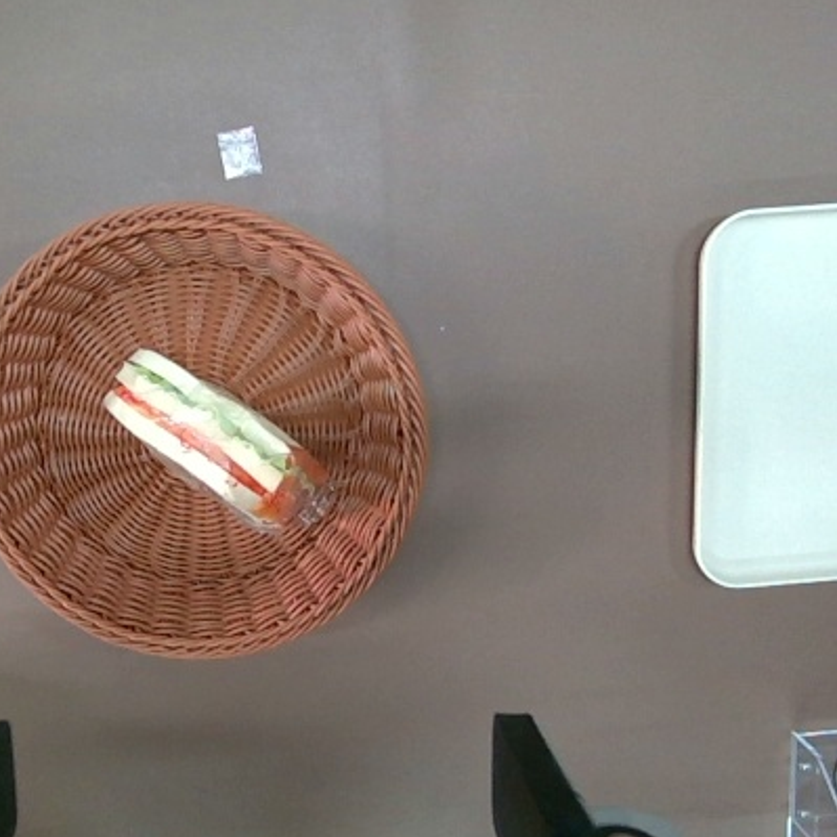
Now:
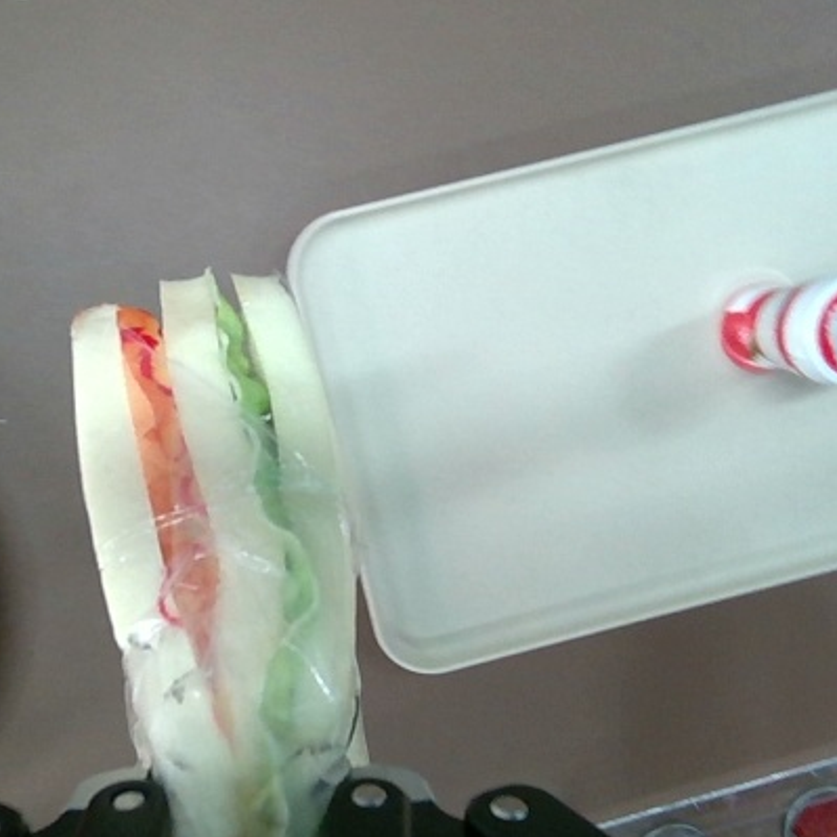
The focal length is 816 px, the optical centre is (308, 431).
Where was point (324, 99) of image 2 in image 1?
[759, 115]
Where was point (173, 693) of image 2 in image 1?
moved
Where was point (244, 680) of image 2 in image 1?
out of view
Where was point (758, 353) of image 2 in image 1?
out of view
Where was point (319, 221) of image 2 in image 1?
[738, 214]
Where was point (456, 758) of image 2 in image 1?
[723, 658]
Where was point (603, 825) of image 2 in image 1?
[821, 732]
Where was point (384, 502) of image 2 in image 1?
[724, 446]
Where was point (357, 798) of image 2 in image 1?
on the gripper
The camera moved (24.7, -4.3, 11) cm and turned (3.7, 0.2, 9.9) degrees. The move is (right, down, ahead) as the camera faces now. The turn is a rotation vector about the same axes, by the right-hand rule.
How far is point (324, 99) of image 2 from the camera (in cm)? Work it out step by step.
Match in image 1: (759, 115)
Lens distortion: small
Without the rotation = (759, 115) rotated by (-3.7, -0.2, -9.9) degrees = (689, 105)
Parallax in x = 689 - 324 = 365 px
Pixels from centre = 689 - 308 = 381 px
Depth = (focal length · move right - pixels from centre · move ahead) / parallax = (816 · 24.7 - 381 · 11) / 365 = (20155.2 - 4191) / 365 = 15964.2 / 365 = 43.7 cm
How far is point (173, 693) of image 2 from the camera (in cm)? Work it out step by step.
Match in image 1: it moved, so can't triangulate
Estimated depth ≈ 12.6 cm
